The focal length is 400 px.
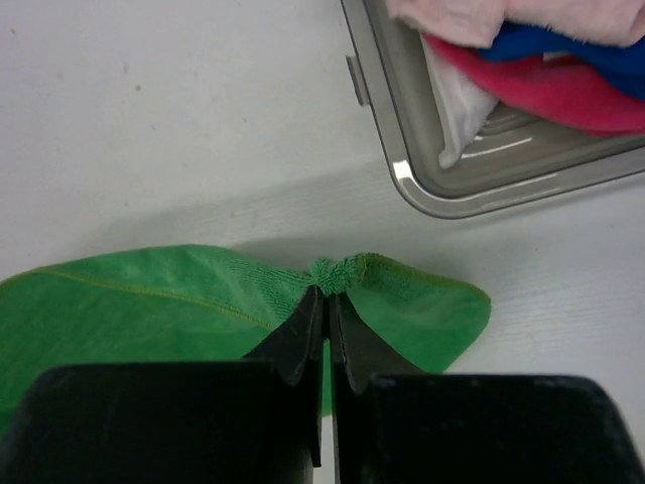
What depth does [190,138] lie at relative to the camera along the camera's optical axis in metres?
0.406

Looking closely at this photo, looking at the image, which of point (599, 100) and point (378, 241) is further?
point (378, 241)

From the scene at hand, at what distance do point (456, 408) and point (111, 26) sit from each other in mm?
525

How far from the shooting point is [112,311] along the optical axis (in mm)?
378

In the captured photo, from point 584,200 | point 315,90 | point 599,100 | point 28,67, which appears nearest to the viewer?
point 599,100

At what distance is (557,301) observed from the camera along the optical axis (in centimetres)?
32.5

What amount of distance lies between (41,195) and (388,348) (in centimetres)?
52.5

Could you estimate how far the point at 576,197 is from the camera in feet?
1.036

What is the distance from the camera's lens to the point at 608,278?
0.314 metres

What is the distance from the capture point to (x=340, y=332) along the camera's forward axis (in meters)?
0.098

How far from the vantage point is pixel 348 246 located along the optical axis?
0.370 meters

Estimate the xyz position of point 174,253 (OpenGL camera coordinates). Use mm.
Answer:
(-141, -5, -359)

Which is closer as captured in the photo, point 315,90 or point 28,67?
point 315,90

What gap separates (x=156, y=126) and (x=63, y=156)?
0.131 metres

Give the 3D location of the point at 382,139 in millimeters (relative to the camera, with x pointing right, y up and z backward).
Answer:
(35, 73, -267)

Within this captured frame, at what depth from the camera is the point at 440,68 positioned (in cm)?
30.3

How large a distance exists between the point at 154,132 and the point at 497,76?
33.5 cm
